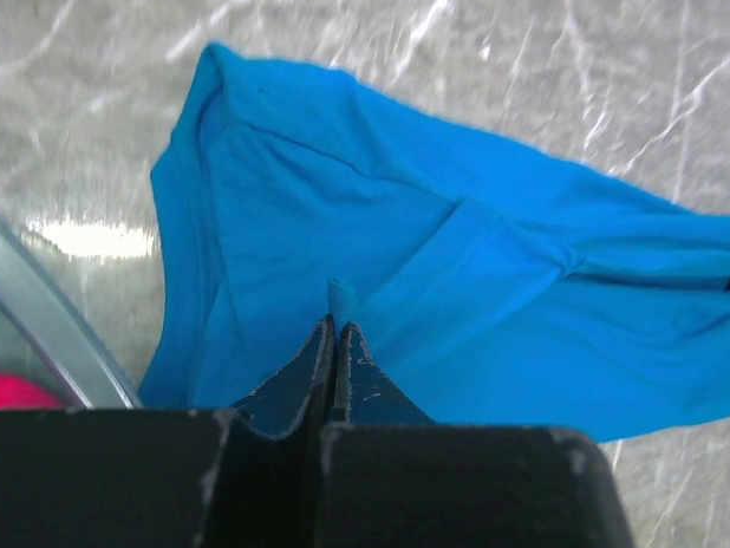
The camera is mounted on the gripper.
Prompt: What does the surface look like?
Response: It is a shiny grey marble-patterned surface with white veins.

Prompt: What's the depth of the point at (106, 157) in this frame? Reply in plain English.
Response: About 20.5 cm from the camera.

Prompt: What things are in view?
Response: Blue cloth, dark gripper jaws, a clear-edged container, something pinkish-red

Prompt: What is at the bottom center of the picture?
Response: The gripper's dark jaws

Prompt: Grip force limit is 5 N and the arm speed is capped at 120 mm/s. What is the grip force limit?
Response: The grip force limit is 5 N.

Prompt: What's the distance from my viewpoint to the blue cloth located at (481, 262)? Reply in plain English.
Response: About 27.0 cm from the camera.

